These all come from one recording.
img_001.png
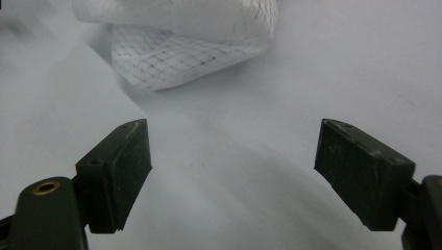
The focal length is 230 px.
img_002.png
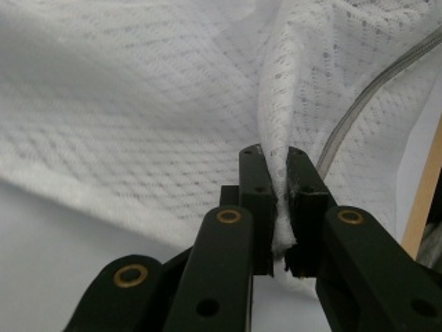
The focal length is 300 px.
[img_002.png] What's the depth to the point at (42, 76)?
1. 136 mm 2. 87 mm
1
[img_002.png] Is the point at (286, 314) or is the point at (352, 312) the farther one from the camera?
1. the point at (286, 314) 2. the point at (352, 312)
1
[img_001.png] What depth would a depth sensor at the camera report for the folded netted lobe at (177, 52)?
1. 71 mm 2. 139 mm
2
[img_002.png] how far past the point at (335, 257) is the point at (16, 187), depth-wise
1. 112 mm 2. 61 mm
2
